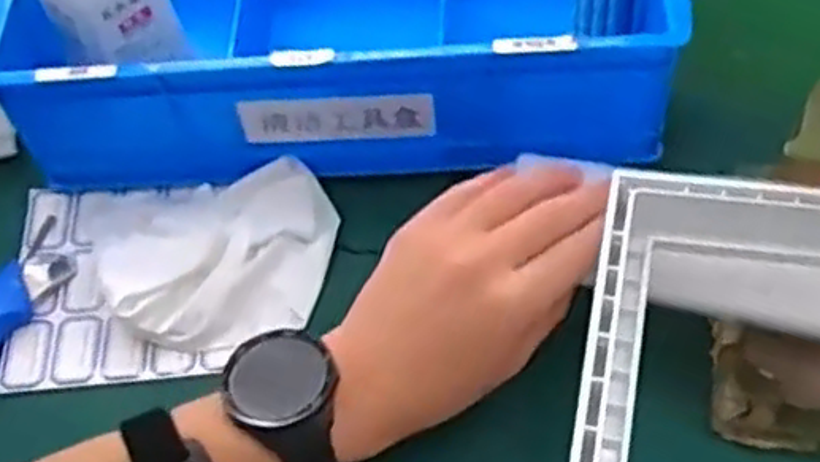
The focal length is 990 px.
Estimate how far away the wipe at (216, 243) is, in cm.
51.9
